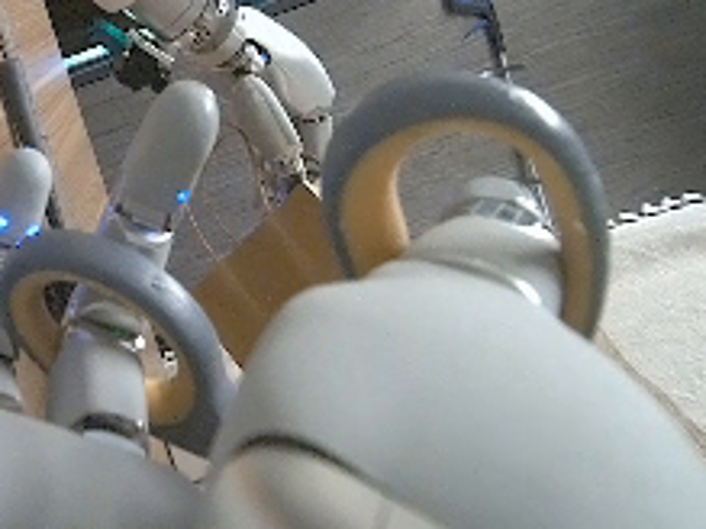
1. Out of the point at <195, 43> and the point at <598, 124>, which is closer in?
the point at <195, 43>
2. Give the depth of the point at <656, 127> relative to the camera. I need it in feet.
about 7.4 feet
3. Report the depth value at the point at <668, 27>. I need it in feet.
about 7.3 feet
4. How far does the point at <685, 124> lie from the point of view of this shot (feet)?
about 7.5 feet
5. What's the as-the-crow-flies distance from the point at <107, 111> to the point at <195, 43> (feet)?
about 5.4 feet
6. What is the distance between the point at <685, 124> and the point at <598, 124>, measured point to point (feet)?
about 0.7 feet
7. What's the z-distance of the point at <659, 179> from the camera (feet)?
about 7.5 feet
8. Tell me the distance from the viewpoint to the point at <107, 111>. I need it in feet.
about 6.6 feet
